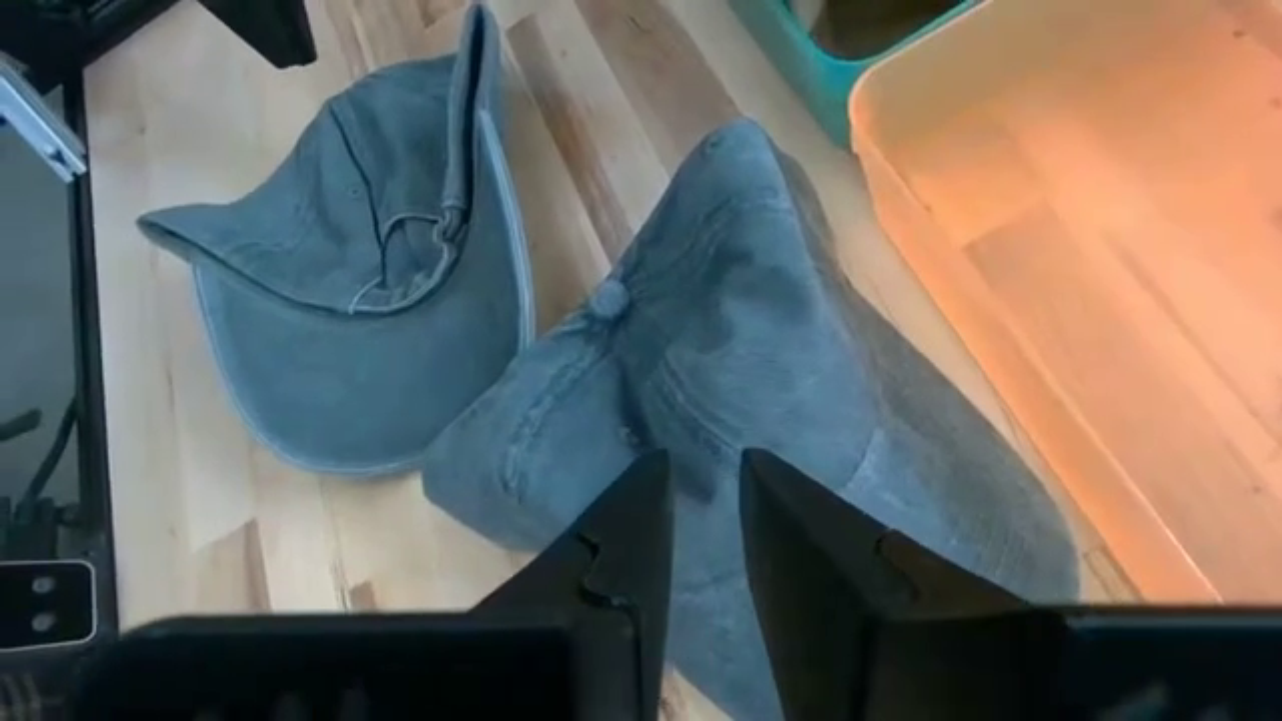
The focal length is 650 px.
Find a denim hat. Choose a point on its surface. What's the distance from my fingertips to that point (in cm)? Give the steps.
Where the fingertips would meet: at (711, 474), depth ≈ 10.9 cm
Denim hat: at (363, 263), depth ≈ 33.0 cm
Forward = object depth − fingertip depth = 33.0 − 10.9 = 22.1 cm
Right of the fingertips ≈ -15.5 cm
Down from the fingertips ≈ -6.9 cm
Total distance = √(forward² + right² + down²) = √(22.1² + (-15.5)² + (-6.9)²) = 27.9 cm
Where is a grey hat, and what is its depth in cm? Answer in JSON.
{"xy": [724, 353], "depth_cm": 19.8}
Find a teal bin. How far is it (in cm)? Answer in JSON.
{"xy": [822, 77], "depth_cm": 23.6}
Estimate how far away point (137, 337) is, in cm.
39.3
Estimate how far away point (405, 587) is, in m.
0.290
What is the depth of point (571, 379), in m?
0.247
